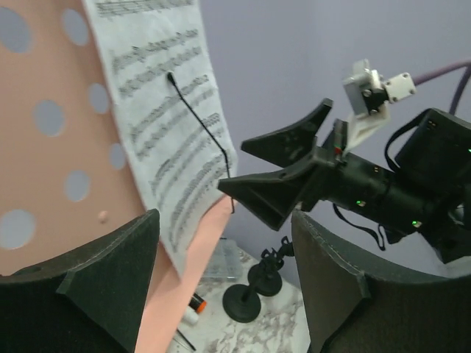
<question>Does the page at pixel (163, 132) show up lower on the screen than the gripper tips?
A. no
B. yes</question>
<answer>A</answer>
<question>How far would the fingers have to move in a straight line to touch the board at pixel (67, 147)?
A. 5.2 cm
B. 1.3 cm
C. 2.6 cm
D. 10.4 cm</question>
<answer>D</answer>
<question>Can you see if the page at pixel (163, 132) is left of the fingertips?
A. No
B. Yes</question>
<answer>B</answer>
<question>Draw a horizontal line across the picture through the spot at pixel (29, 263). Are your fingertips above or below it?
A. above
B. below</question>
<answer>A</answer>
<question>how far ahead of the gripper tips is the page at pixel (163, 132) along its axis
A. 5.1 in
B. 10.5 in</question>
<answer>A</answer>
